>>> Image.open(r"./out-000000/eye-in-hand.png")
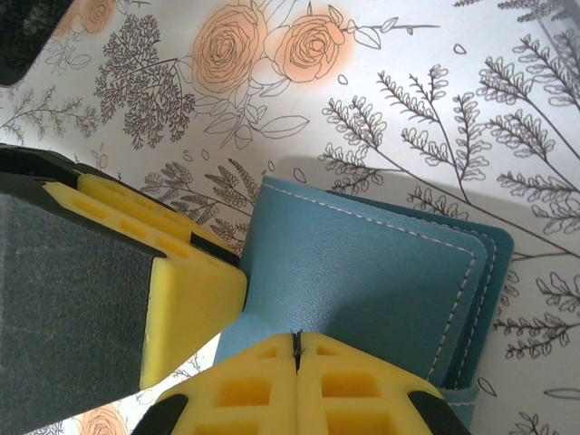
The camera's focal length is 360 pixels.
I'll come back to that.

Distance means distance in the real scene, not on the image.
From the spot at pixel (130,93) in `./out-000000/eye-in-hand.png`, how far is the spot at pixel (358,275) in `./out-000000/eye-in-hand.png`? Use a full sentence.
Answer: The spot at pixel (130,93) in `./out-000000/eye-in-hand.png` and the spot at pixel (358,275) in `./out-000000/eye-in-hand.png` sit about 15 cm from each other.
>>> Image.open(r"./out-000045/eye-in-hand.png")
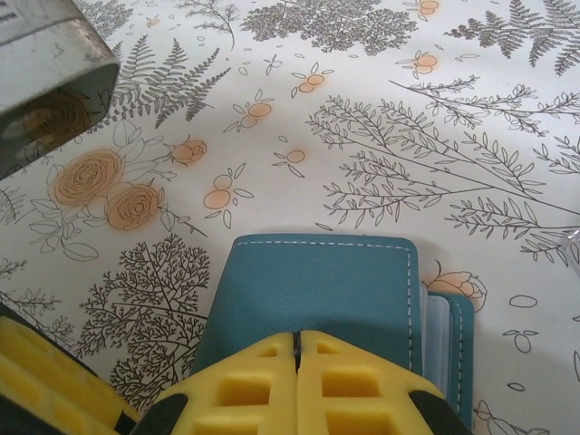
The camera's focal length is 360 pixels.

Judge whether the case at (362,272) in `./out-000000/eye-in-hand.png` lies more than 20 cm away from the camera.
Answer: no
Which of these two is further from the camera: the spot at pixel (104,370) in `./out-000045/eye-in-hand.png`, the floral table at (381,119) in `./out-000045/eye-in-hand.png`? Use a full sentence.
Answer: Seen from the camera, of the spot at pixel (104,370) in `./out-000045/eye-in-hand.png` and the floral table at (381,119) in `./out-000045/eye-in-hand.png` the further one is the floral table at (381,119) in `./out-000045/eye-in-hand.png`.
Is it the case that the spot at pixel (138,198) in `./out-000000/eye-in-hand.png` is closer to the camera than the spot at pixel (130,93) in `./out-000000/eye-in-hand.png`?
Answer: yes
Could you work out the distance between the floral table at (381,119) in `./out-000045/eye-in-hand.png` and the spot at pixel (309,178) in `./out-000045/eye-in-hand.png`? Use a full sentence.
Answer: The direct distance between the floral table at (381,119) in `./out-000045/eye-in-hand.png` and the spot at pixel (309,178) in `./out-000045/eye-in-hand.png` works out to 4 cm.
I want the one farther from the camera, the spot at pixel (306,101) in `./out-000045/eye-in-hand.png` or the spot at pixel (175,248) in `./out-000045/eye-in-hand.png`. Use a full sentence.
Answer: From the camera's viewpoint, the farther of the spot at pixel (306,101) in `./out-000045/eye-in-hand.png` and the spot at pixel (175,248) in `./out-000045/eye-in-hand.png` is the spot at pixel (306,101) in `./out-000045/eye-in-hand.png`.
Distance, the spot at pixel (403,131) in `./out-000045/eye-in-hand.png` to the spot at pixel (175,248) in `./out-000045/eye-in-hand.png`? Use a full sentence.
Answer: The 3D distance between the spot at pixel (403,131) in `./out-000045/eye-in-hand.png` and the spot at pixel (175,248) in `./out-000045/eye-in-hand.png` comes to 11 cm.
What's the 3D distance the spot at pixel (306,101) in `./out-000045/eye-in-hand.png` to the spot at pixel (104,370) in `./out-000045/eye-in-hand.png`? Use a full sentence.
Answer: The spot at pixel (104,370) in `./out-000045/eye-in-hand.png` lies at a distance from the spot at pixel (306,101) in `./out-000045/eye-in-hand.png` of about 14 cm.
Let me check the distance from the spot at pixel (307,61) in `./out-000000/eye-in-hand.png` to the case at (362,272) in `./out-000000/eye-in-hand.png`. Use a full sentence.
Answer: The segment joining the spot at pixel (307,61) in `./out-000000/eye-in-hand.png` and the case at (362,272) in `./out-000000/eye-in-hand.png` has a length of 8 cm.
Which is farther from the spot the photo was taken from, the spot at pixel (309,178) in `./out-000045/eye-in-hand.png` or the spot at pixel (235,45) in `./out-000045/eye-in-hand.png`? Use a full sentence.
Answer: In terms of distance to the camera, between the spot at pixel (309,178) in `./out-000045/eye-in-hand.png` and the spot at pixel (235,45) in `./out-000045/eye-in-hand.png` the larger belongs to the spot at pixel (235,45) in `./out-000045/eye-in-hand.png`.
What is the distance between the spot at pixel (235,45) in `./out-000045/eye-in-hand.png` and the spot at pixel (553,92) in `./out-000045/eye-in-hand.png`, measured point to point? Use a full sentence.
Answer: Measured point to point, the spot at pixel (235,45) in `./out-000045/eye-in-hand.png` and the spot at pixel (553,92) in `./out-000045/eye-in-hand.png` are 16 cm apart.
